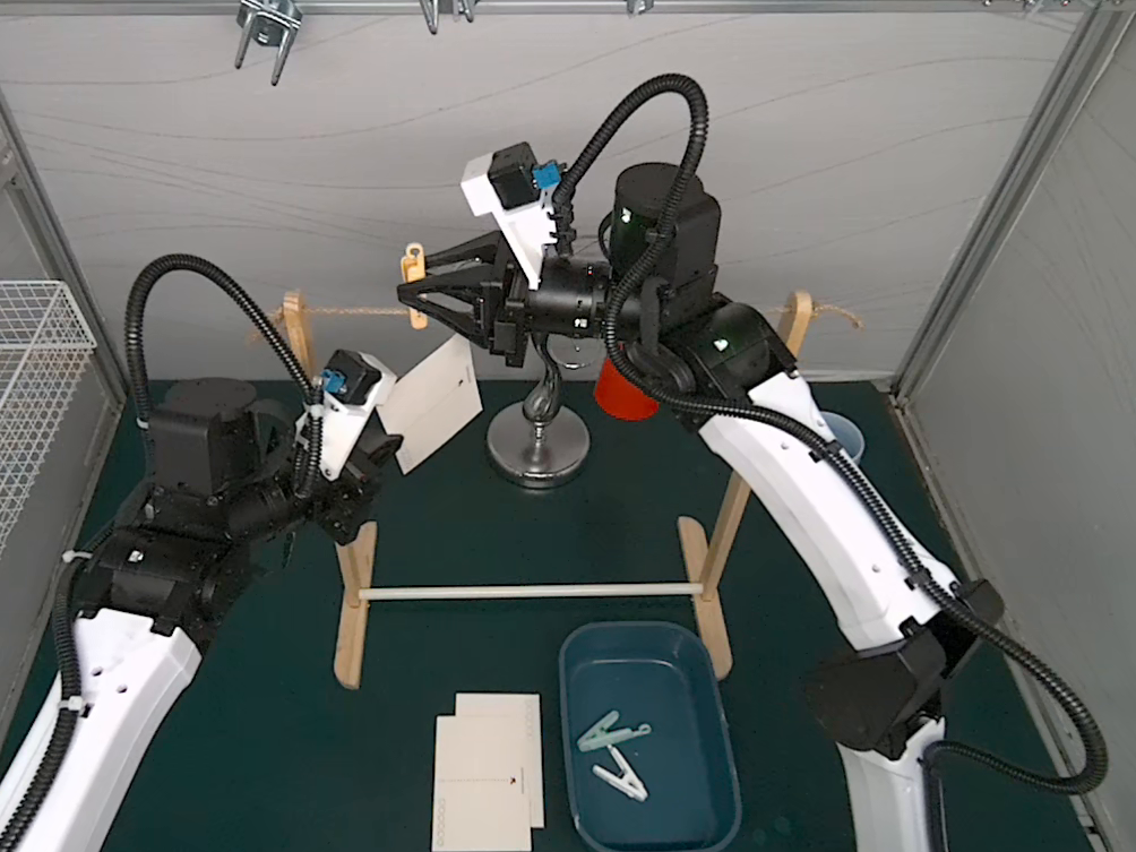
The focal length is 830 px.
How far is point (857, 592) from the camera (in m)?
0.520
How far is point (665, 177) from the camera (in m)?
0.548
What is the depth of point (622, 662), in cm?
95.3
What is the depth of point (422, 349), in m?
0.658
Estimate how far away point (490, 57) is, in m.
0.884
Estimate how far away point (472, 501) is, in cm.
68.9
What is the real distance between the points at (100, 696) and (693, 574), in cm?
73.9
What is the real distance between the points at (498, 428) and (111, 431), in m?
0.557
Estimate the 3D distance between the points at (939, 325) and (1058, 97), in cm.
32.8
